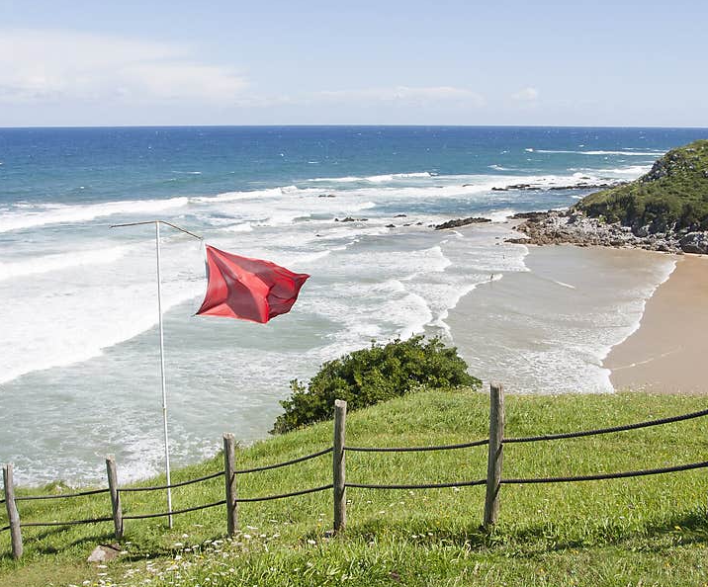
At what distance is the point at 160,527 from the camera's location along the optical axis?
10.9 meters

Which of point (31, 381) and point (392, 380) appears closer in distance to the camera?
point (392, 380)

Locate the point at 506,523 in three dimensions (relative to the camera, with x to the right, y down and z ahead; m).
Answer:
(1.62, 2.43, 7.77)

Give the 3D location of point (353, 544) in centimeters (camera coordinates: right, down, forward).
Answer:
(-1, 255, 742)

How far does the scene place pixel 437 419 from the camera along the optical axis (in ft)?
49.5

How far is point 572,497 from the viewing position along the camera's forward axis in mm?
9251

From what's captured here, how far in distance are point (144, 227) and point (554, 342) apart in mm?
37720

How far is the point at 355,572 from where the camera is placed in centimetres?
658

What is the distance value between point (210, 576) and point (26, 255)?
40496 mm

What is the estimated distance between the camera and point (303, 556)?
692 cm

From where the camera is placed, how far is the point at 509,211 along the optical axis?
6911 cm

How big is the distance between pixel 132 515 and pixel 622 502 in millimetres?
7466

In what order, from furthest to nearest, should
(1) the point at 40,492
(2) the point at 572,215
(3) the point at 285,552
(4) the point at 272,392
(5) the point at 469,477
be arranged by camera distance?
(2) the point at 572,215, (4) the point at 272,392, (1) the point at 40,492, (5) the point at 469,477, (3) the point at 285,552

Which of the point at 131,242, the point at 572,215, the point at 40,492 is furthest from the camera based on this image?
the point at 572,215

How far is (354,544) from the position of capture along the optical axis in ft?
24.4

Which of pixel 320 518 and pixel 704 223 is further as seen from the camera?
pixel 704 223

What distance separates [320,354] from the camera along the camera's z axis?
2572 centimetres

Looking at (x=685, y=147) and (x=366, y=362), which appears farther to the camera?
(x=685, y=147)

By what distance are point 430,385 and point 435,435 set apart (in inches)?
168

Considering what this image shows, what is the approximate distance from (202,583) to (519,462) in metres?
6.78

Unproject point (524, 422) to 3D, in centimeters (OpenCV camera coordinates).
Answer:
(328, 249, 1420)

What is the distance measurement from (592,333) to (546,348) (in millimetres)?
3336

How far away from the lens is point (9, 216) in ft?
194
